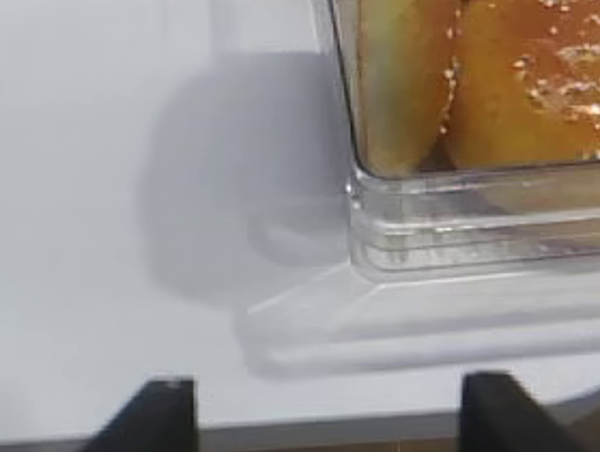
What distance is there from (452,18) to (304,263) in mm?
84

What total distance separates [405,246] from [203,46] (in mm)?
122

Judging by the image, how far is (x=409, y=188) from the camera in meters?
0.27

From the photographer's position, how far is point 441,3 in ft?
0.88

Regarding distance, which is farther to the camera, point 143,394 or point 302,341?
point 302,341

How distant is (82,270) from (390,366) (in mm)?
95

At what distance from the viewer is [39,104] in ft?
1.14

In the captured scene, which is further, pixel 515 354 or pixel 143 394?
pixel 515 354

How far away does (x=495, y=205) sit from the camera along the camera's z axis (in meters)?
0.27

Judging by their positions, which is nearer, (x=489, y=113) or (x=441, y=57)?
(x=441, y=57)

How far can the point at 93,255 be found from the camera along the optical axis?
31.3cm

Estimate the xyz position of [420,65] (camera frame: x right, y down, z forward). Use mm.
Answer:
(30, -40, 263)

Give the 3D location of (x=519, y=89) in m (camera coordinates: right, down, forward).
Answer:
(0.063, -0.039, 0.301)

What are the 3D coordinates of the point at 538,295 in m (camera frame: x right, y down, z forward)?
(0.069, 0.020, 0.303)

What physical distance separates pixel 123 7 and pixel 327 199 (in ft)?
0.36

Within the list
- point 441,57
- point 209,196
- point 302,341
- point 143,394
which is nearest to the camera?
point 143,394

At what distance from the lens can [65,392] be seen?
0.941 ft

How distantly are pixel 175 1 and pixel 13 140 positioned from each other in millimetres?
80

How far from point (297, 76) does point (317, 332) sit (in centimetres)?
9.9

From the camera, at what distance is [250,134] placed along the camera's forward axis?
1.115 feet

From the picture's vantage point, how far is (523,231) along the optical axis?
0.922ft

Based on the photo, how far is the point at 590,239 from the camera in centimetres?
29.8

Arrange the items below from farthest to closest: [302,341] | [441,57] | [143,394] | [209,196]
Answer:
1. [209,196]
2. [302,341]
3. [441,57]
4. [143,394]
